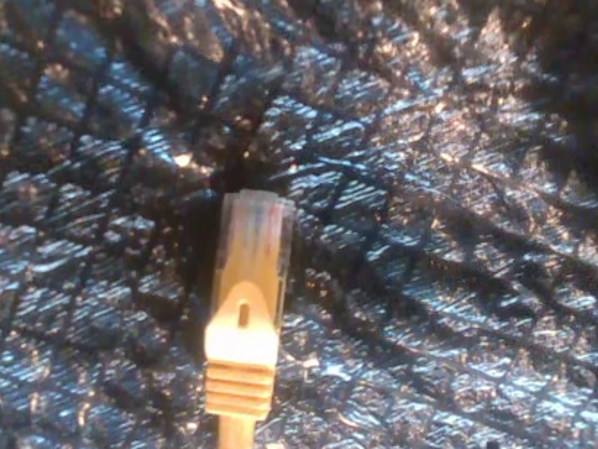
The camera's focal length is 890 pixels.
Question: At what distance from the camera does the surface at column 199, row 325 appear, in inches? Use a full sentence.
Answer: The picture puts the surface at column 199, row 325 at a depth of 6.0 inches.

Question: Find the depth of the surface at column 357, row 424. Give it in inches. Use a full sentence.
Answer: From where the picture was taken, the surface at column 357, row 424 is about 6.5 inches away.

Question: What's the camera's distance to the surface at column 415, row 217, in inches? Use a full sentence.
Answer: In camera coordinates, the surface at column 415, row 217 has a depth of 6.1 inches.

